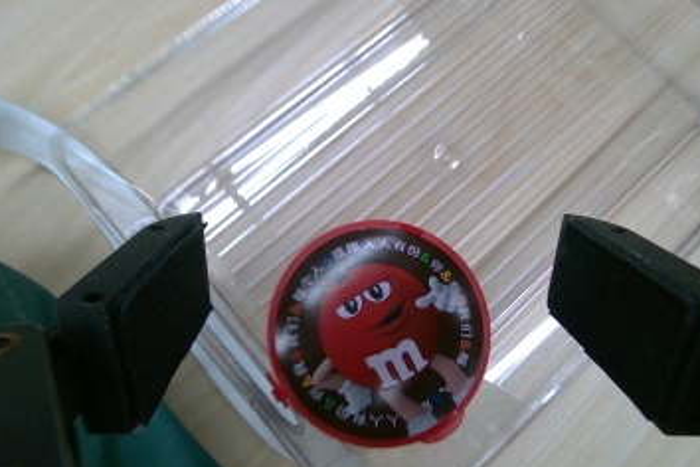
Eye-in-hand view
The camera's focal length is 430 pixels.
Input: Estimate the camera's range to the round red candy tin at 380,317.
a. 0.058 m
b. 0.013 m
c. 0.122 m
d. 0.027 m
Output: c
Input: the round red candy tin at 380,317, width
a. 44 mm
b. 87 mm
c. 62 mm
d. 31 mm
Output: c
